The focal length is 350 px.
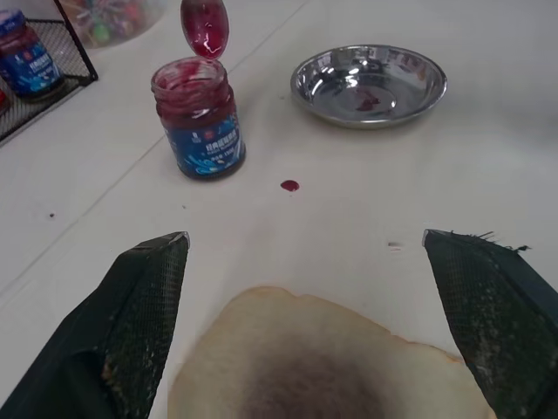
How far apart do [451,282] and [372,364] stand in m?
0.092

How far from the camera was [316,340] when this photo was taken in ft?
0.571

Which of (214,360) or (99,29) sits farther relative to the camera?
(99,29)

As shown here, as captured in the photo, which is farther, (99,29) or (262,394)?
(99,29)

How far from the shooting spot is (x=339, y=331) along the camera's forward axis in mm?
176

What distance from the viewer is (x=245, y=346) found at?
176 millimetres

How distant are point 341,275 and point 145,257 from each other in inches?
5.98

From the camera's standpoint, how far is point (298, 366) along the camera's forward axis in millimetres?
167

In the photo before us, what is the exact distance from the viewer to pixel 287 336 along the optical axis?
0.178 metres

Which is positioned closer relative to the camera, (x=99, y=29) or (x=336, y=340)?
(x=336, y=340)

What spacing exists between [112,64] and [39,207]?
0.877ft

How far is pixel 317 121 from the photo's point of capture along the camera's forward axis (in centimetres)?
31.9

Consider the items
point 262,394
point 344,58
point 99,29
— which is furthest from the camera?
point 99,29

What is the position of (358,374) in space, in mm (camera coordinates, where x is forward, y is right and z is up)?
(161, 38, -75)

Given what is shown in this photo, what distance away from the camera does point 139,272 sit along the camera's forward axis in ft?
0.233

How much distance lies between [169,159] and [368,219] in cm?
18.0

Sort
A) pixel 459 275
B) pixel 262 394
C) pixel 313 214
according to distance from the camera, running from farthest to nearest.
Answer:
pixel 313 214, pixel 262 394, pixel 459 275

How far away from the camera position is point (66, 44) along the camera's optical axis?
1.462 ft

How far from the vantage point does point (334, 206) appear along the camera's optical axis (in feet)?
0.811

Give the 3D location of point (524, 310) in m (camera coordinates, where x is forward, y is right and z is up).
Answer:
(0.063, 0.046, -0.018)

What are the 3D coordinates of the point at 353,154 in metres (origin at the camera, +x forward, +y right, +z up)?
(0.282, 0.063, 0.049)

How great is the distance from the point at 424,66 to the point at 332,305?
0.843 ft

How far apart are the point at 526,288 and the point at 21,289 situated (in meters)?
0.276
